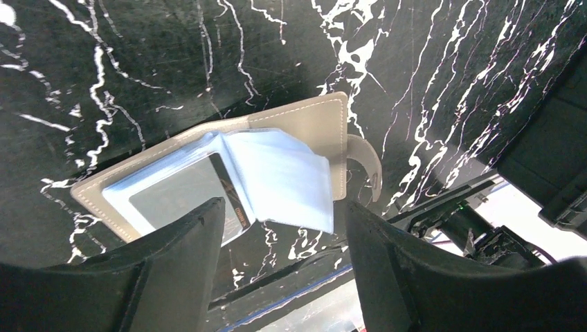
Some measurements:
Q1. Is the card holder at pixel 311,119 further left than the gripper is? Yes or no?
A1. no

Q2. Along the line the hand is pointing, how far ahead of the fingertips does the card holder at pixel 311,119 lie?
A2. 61 millimeters

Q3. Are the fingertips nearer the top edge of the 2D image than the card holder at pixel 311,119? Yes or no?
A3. no

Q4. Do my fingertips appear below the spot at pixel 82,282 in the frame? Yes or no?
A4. no

